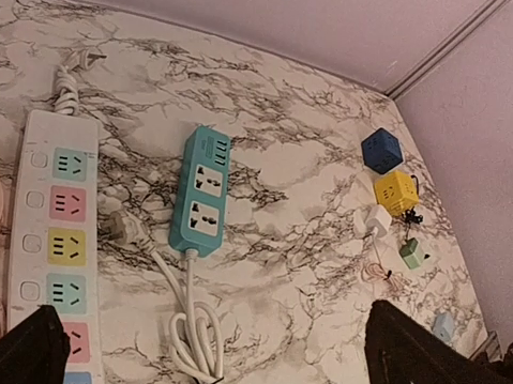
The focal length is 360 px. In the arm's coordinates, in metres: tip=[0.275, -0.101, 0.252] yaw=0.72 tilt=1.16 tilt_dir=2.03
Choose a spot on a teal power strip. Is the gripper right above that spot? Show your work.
Teal power strip: at (202, 184)
Going straight down, the gripper lands at: (81, 353)
Offset right in the image ≈ 0.111 m
Offset up in the image ≈ 0.194 m
Image right, in the arm's axes = (cos(yaw), sin(yaw)) = (cos(0.72), sin(0.72)) = (0.752, 0.659)
Image up, in the arm's axes = (-sin(yaw), cos(yaw)) = (-0.659, 0.752)
Move = offset right × image right + offset up × image up = 0.111 × (0.752, 0.659) + 0.194 × (-0.659, 0.752) = (-0.044, 0.219) m
Target = tip + move = (0.275, -0.101) + (-0.044, 0.219) = (0.231, 0.118) m
Length of the move = √((-0.044)² + 0.219²) = 0.223 m
Lined up (within 0.02 m)? 0.223 ≥ 0.02, so no
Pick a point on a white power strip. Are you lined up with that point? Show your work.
White power strip: at (53, 251)
Going straight down, the gripper lands at: (81, 353)
Offset right in the image ≈ -0.035 m
Offset up in the image ≈ 0.083 m
Image right, in the arm's axes = (cos(yaw), sin(yaw)) = (cos(0.72), sin(0.72)) = (0.752, 0.659)
Image up, in the arm's axes = (-sin(yaw), cos(yaw)) = (-0.659, 0.752)
Move = offset right × image right + offset up × image up = -0.035 × (0.752, 0.659) + 0.083 × (-0.659, 0.752) = (-0.081, 0.039) m
Target = tip + move = (0.275, -0.101) + (-0.081, 0.039) = (0.194, -0.062) m
Length of the move = √((-0.081)² + 0.039²) = 0.090 m
Lined up (within 0.02 m)? 0.090 ≥ 0.02, so no
